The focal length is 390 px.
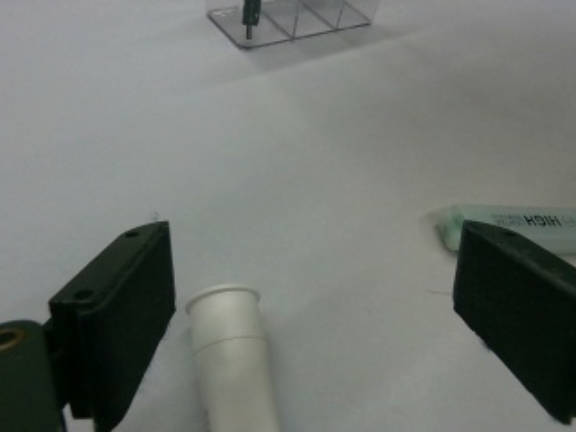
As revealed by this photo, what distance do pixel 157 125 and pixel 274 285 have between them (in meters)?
0.112

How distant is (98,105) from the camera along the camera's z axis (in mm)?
212

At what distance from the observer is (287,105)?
0.237 meters

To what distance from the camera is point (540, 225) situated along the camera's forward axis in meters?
0.186

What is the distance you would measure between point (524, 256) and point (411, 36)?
0.295 m

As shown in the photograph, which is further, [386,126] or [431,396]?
[386,126]

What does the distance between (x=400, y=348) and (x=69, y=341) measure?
0.123m

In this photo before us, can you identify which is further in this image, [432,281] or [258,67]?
[258,67]

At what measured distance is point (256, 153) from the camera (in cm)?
20.7

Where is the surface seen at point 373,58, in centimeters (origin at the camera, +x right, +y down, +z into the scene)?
(6.4, -11.7, 29.0)

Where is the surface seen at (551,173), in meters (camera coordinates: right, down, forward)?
(0.160, -0.026, 0.236)

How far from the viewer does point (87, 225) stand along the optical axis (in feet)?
0.537

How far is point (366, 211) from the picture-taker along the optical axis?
194 millimetres

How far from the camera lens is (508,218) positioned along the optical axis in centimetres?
18.5

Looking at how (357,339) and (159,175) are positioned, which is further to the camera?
(159,175)

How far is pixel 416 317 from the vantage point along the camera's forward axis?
162mm

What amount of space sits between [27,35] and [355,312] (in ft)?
0.857

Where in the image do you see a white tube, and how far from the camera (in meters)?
(234,359), 0.119 meters
